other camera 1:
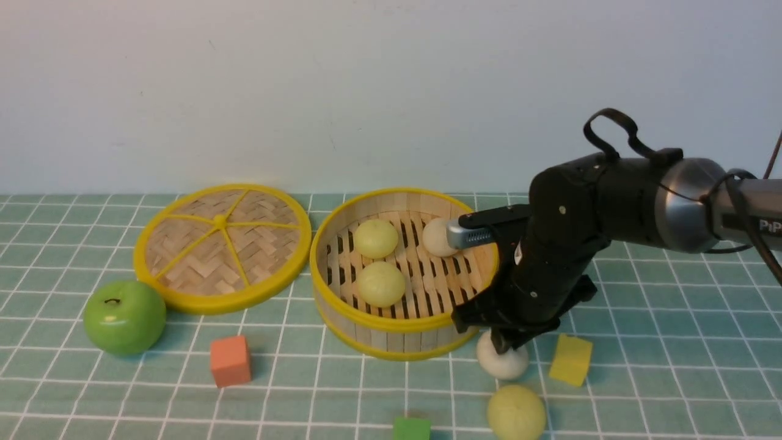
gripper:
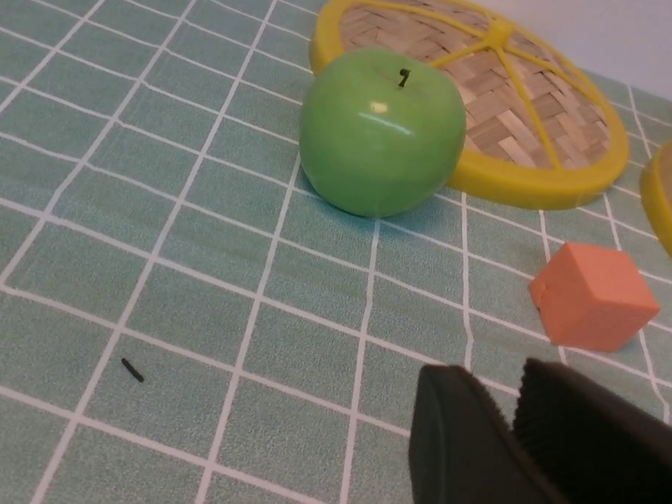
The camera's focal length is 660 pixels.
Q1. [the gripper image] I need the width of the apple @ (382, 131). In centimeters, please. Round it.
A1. 8 cm

